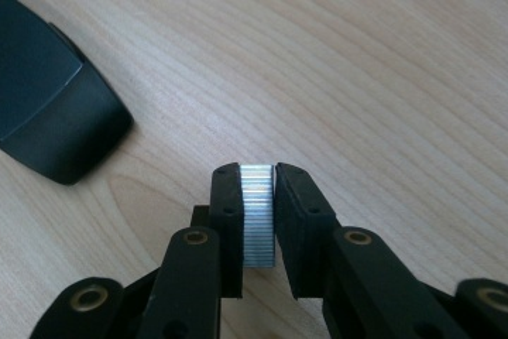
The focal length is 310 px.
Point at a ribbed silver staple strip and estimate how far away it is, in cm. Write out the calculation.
Location: (257, 212)
Opposite edges: (257, 164), (257, 267)
Size in pixels = 267 - 164 = 103 px
Physical size ~ 3.4 cm
Depth = focal length * physical size / size in pixels = 310 * 3.4 / 103 = 10.2 cm
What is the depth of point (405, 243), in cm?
11.9
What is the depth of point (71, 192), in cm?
12.7
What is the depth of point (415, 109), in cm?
13.0
